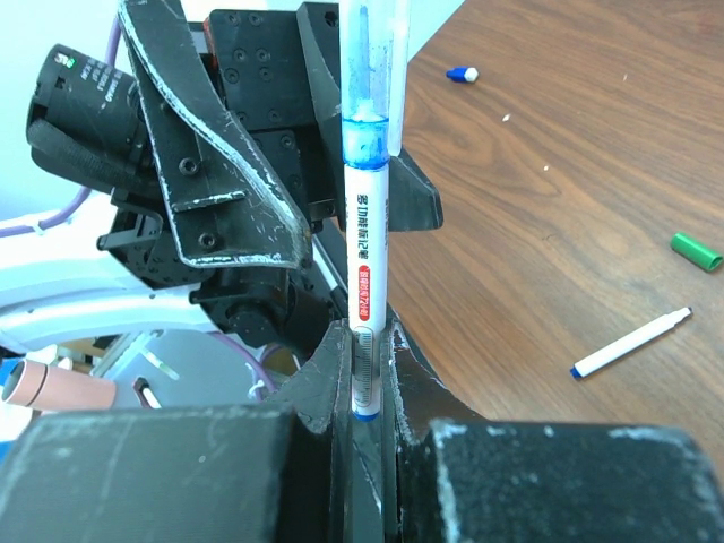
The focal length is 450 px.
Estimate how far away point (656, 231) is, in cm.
32.1
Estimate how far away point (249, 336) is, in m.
0.400
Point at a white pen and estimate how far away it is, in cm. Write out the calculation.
Pixel: (664, 322)
Edge pixels: (572, 374), (690, 308)
Apparent span = sqrt((690 - 572)^2 + (374 - 308)^2) = 135 px
Real span ≈ 8.5 cm
Depth = focal length * real span / apparent span = 450 * 8.5 / 135 = 28.3 cm
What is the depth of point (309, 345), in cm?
44.8
